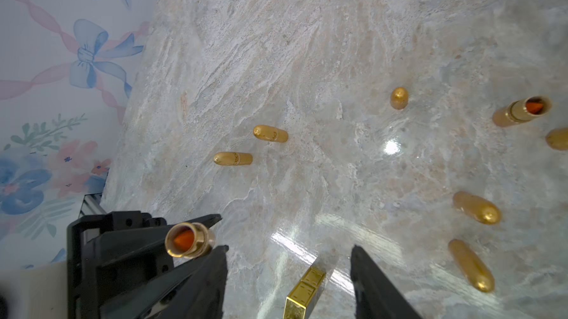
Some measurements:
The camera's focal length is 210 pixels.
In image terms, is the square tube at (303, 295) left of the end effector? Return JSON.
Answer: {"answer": false}
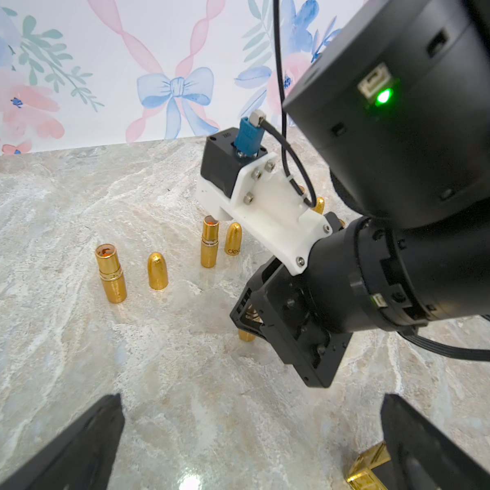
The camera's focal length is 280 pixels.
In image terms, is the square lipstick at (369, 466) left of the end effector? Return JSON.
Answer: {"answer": false}
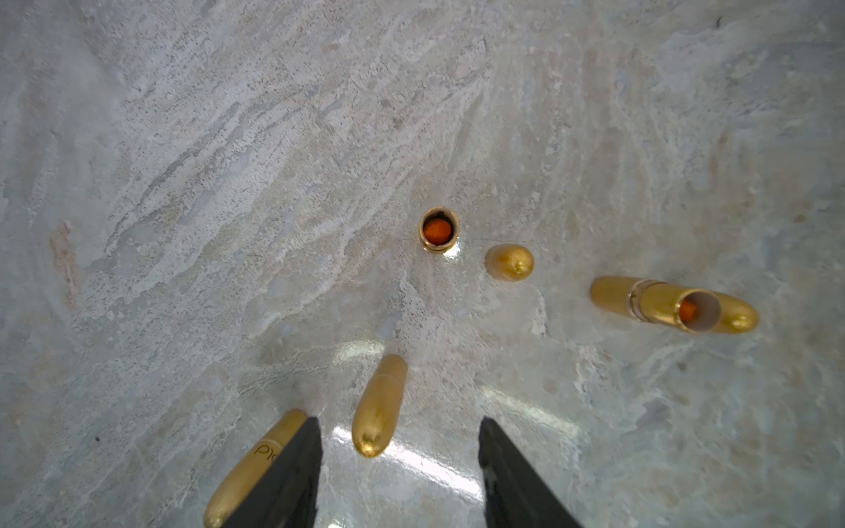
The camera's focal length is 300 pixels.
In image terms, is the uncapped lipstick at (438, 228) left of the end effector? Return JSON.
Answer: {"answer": false}
